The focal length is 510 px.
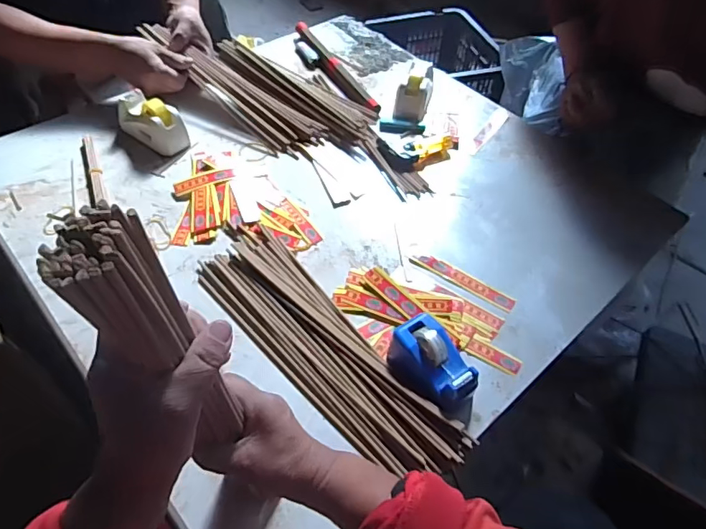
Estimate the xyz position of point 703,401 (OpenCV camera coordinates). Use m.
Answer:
(0.640, 0.250, 0.933)

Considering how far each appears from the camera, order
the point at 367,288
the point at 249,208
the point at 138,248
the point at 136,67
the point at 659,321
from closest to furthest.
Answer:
the point at 138,248, the point at 367,288, the point at 249,208, the point at 136,67, the point at 659,321

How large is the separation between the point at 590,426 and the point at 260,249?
76.1cm

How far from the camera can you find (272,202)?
2.380 feet

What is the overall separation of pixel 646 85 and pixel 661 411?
22.63 inches

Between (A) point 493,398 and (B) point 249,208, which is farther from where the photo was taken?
(B) point 249,208

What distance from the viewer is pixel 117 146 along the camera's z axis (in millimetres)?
795

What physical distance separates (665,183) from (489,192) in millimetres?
309

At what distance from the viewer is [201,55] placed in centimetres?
86.7

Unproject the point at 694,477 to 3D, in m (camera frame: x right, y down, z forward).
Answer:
(0.564, 0.352, 0.842)

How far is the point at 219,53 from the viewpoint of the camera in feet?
3.12

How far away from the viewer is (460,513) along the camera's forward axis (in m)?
0.36

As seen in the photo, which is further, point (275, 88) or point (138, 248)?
point (275, 88)

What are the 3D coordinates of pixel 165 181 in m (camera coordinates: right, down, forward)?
(-0.275, -0.121, 0.747)

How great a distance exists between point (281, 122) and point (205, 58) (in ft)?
0.61

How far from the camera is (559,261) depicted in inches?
27.16

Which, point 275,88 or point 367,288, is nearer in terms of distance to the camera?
point 367,288

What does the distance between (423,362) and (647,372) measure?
67.8cm

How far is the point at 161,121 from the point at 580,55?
2.313 feet

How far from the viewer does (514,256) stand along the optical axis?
2.290 feet

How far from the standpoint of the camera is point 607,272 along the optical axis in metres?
0.68

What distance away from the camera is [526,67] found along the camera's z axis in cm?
106.6

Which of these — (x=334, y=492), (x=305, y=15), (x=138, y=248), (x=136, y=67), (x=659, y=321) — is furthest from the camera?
(x=305, y=15)
